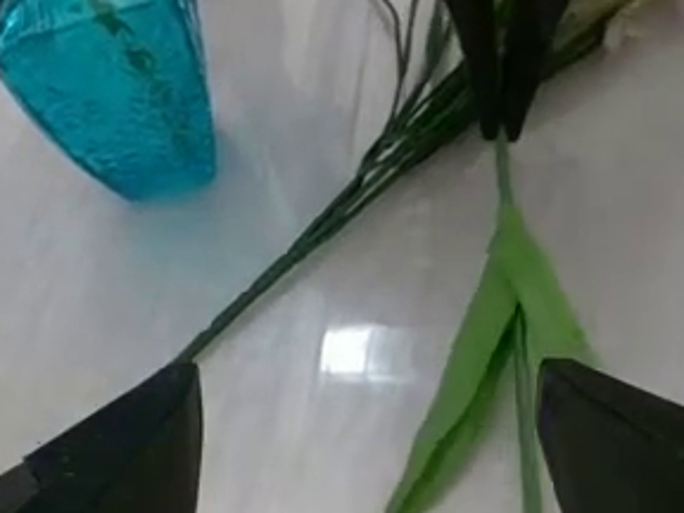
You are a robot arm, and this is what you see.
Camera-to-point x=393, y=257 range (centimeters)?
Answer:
Around 28.0 centimeters.
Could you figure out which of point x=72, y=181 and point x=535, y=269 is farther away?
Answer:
Point x=72, y=181 is the more distant one.
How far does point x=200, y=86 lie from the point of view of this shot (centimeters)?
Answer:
The camera is 27.2 centimeters from point x=200, y=86.
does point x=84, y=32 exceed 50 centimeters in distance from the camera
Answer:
No
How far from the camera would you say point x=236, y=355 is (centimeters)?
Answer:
It's 26.5 centimeters away.
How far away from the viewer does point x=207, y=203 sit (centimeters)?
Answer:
Estimated at 31.3 centimeters.
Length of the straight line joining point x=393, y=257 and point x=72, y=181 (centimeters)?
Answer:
Straight line: 15.2 centimeters.
